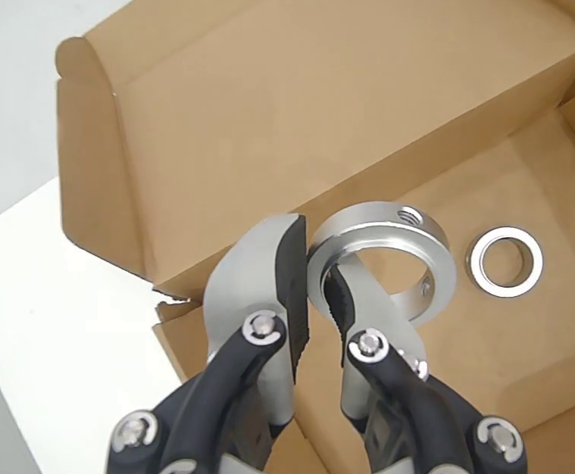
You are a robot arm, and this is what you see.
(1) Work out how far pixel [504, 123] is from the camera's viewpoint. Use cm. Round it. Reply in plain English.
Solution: 23 centimetres.
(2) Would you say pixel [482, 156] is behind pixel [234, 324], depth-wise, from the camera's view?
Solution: yep
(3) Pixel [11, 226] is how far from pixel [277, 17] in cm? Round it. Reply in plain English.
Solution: My estimate is 30 centimetres.
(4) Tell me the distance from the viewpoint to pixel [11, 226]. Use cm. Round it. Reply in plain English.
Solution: Somewhere near 34 centimetres.
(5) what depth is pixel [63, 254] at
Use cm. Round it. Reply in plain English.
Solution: The depth is 33 centimetres.
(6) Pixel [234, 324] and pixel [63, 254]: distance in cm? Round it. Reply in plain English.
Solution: About 30 centimetres apart.
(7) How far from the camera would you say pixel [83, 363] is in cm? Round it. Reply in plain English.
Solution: Maybe 32 centimetres.
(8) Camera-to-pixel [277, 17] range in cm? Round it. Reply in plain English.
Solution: It's 30 centimetres away.
